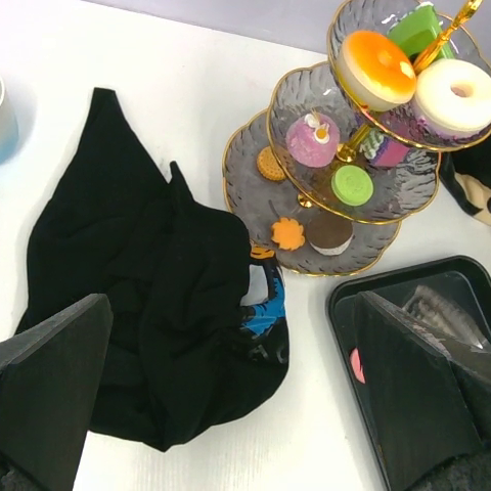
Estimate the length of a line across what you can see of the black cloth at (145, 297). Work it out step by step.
Real size ≈ 31.1 cm
Opposite edges: (59, 182), (236, 418)
Apparent size = √((236 − 59)² + (418 − 182)²) = 295 px
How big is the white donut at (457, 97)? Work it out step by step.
Real size ≈ 6.5 cm
Opposite edges: (426, 68), (485, 127)
Apparent size = √((485 − 426)² + (127 − 68)²) = 83 px
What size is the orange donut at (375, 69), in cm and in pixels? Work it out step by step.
Real size ≈ 6.7 cm
Opposite edges: (344, 39), (406, 102)
Apparent size = √((406 − 344)² + (102 − 39)²) = 88 px
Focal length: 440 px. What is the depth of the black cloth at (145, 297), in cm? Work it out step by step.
Distance from the camera = focal length × real size / apparent size = 440 × 31.1 / 295 = 46.4 cm
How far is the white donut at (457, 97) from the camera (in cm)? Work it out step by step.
Distance from the camera = focal length × real size / apparent size = 440 × 6.5 / 83 = 34.5 cm
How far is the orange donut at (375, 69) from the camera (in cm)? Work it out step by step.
Distance from the camera = focal length × real size / apparent size = 440 × 6.7 / 88 = 33.5 cm
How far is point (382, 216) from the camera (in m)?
0.44
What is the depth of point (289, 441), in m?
0.47
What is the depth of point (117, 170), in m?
0.51
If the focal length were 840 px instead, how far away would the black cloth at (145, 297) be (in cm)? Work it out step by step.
Distance from the camera = focal length × real size / apparent size = 840 × 31.1 / 295 = 88.6 cm
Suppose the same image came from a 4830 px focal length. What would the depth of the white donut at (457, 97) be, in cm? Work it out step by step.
Distance from the camera = focal length × real size / apparent size = 4830 × 6.5 / 83 = 378.3 cm
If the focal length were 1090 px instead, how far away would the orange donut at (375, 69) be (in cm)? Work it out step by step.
Distance from the camera = focal length × real size / apparent size = 1090 × 6.7 / 88 = 83.0 cm
